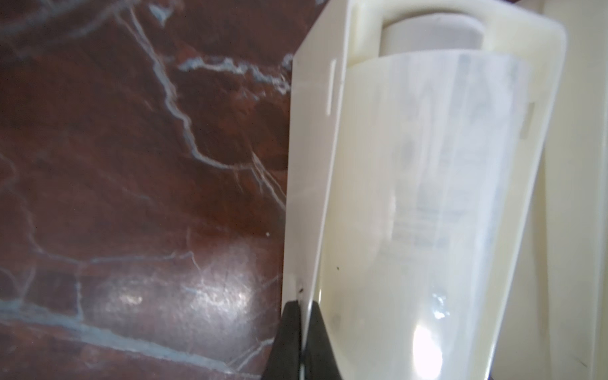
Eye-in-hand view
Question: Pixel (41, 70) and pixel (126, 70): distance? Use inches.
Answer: 1.0

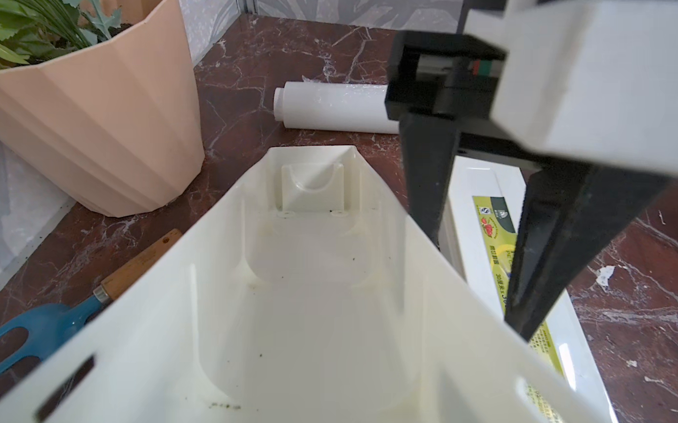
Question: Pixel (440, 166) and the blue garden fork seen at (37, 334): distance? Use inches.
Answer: 13.2

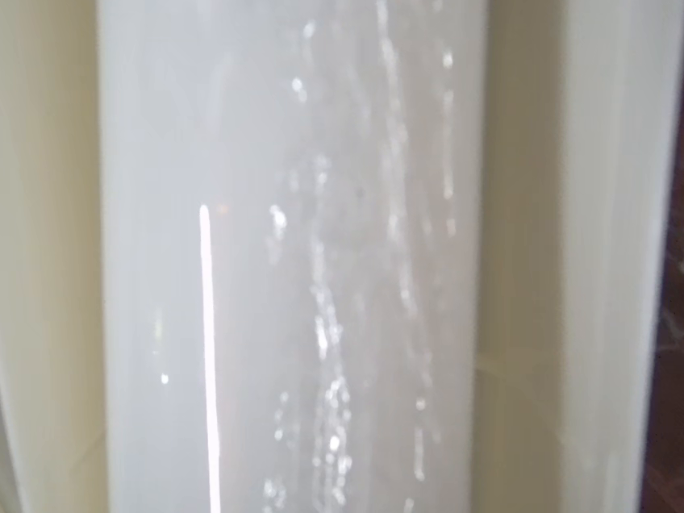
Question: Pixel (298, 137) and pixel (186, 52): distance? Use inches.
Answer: 0.6

